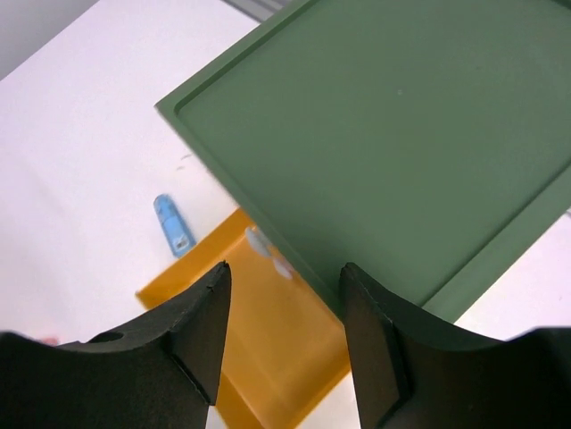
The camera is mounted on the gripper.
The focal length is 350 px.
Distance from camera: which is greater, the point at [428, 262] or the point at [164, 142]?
The point at [164, 142].
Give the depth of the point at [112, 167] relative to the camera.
45.9 cm.
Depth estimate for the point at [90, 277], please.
41.0 cm.
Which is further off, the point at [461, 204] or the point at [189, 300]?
The point at [461, 204].
